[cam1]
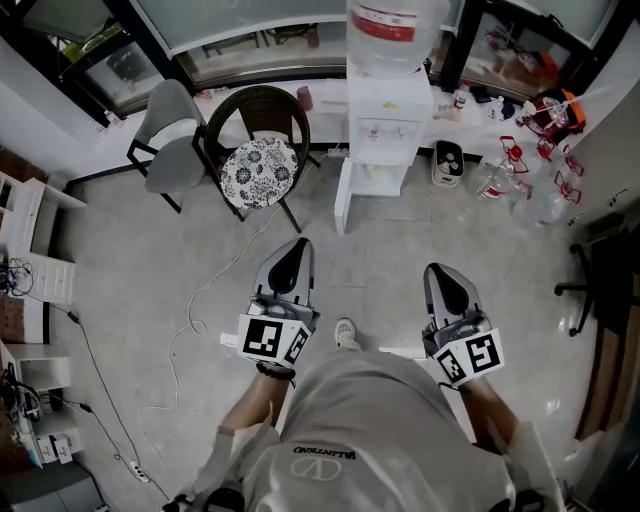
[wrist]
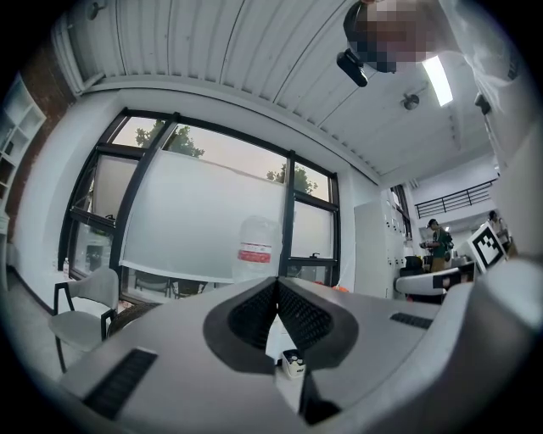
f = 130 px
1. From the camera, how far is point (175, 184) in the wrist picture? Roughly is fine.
About 4 feet.
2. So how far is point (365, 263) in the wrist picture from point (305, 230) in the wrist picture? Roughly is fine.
Roughly 3 feet in a straight line.
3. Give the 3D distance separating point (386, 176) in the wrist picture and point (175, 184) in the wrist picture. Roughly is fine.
The distance is about 12 feet.
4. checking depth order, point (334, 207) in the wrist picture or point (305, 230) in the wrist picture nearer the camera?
Point (305, 230) in the wrist picture is in front.
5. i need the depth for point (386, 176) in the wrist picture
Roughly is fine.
I'd estimate 7 feet.
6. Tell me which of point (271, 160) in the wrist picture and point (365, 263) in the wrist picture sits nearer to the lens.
Point (365, 263) in the wrist picture sits closer.
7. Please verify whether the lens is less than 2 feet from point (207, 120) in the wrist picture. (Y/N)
N
